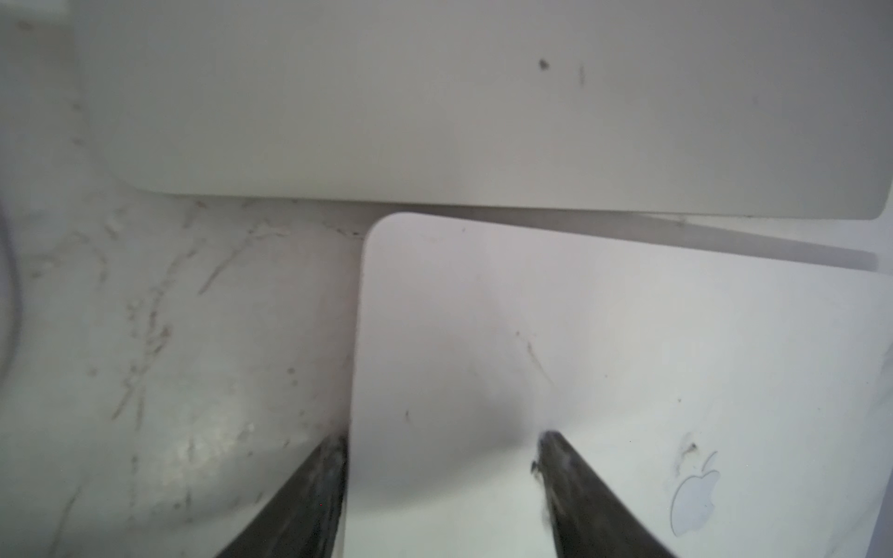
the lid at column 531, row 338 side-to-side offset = Right: 2.8 centimeters
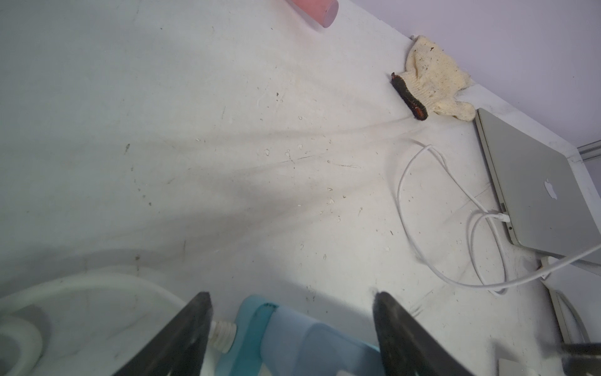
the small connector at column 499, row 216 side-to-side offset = Right: 27.4 centimeters
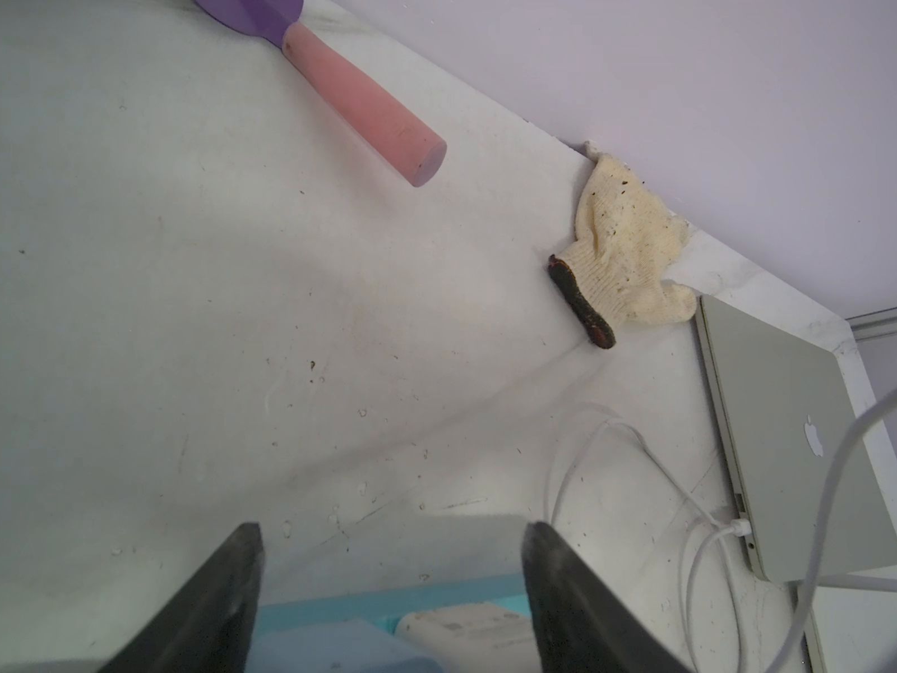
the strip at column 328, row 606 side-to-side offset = Left: 2.7 centimeters
